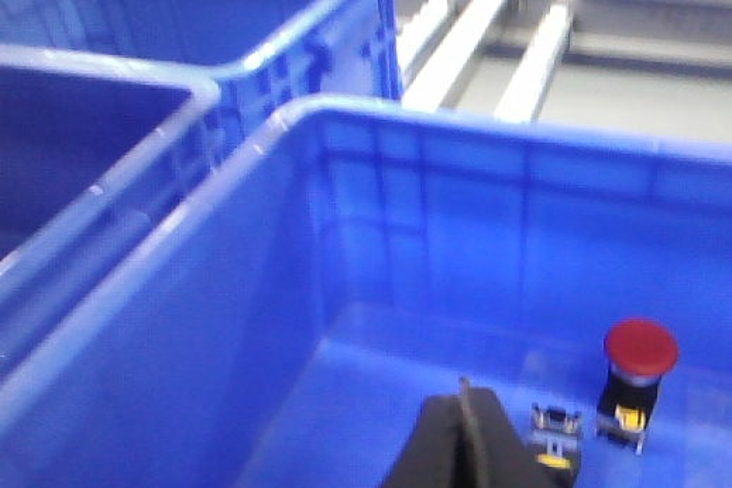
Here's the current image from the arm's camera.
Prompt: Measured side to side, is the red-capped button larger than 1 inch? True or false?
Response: True

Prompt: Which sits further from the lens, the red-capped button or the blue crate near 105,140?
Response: The blue crate is further.

